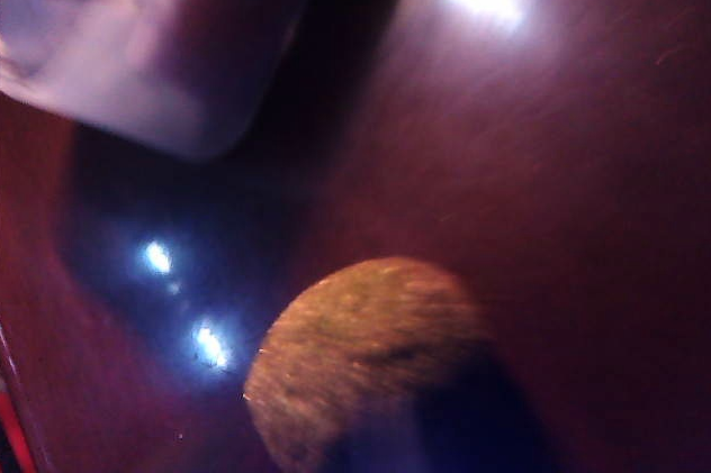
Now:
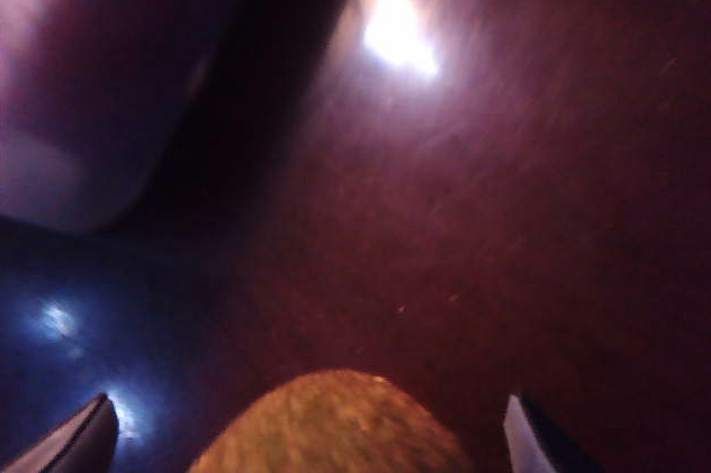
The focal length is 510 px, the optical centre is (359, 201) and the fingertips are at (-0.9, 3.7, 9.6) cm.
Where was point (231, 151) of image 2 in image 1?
[317, 94]
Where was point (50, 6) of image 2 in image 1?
out of view
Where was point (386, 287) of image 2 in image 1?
[434, 201]
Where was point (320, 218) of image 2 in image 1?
[386, 148]
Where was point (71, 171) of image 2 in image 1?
[197, 112]
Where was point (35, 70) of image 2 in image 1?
[175, 38]
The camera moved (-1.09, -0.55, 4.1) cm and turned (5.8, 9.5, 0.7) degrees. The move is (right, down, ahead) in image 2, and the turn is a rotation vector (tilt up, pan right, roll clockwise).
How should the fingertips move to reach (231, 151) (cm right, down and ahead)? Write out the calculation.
In image 1: (317, 94)
Lens distortion: small
Without the rotation = (317, 94) rotated by (-5.8, -9.5, -0.7) degrees = (230, 146)
Shift in y = 146 - 151 = -5 px, too small to triangulate
Estimated depth: about 17.8 cm
Right of the camera = (x - centre x) * depth / focal length = (231 - 359) * 17.8 / 510 = -4.5 cm
Down from the camera = (y - centre y) * depth / focal length = (151 - 201) * 17.8 / 510 = -1.7 cm
From the fingertips = (right, down, depth) - fingertips = (-4.5, -1.7, 17.8) - (-0.9, 3.7, 9.6) = (-3.6, -5.4, 8.2) cm
Between the fingers? no
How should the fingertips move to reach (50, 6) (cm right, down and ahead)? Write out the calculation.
In image 1: out of view, so can't triangulate
Estimated depth: about 13.5 cm
Right of the camera = (x - centre x) * depth / focal length = (50 - 359) * 13.5 / 510 = -8.2 cm
Down from the camera = (y - centre y) * depth / focal length = (6 - 201) * 13.5 / 510 = -5.2 cm
From the fingertips = (right, down, depth) - fingertips = (-8.2, -5.2, 13.5) - (-0.9, 3.7, 9.6) = (-7.3, -8.9, 3.9) cm
Between the fingers? no
